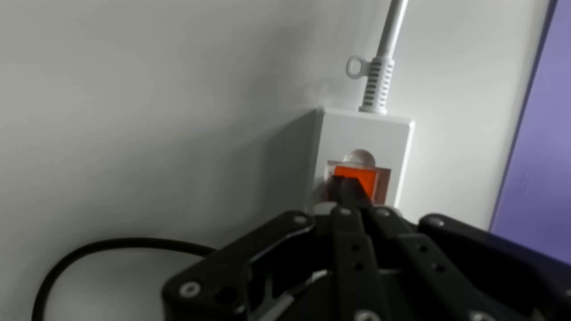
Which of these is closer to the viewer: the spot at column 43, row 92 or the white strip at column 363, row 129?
white strip at column 363, row 129
